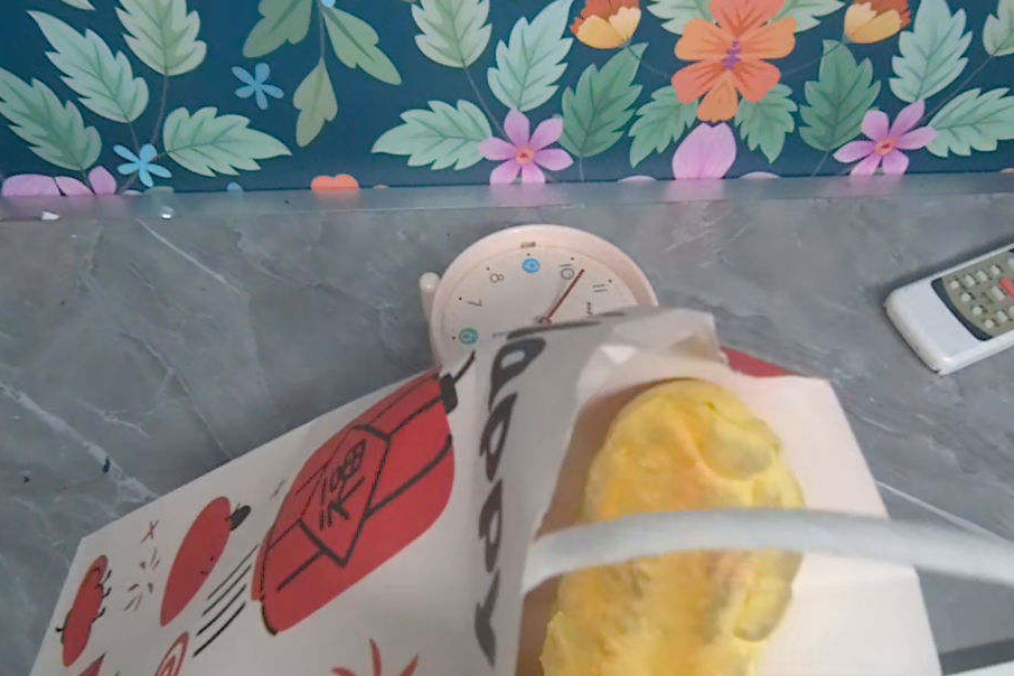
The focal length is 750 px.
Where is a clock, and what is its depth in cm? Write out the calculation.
Location: (529, 274)
Edge pixels: (425, 308), (625, 255)
Size in the image = √((625 - 425)² + (308 - 255)²) = 207 px
Real size ≈ 11.5 cm
Distance from the camera = focal length × real size / size in the image = 750 × 11.5 / 207 = 41.7 cm
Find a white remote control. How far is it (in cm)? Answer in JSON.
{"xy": [993, 302], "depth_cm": 42.9}
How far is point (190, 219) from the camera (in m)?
0.48
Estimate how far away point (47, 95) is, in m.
0.45
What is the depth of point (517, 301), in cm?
41.2
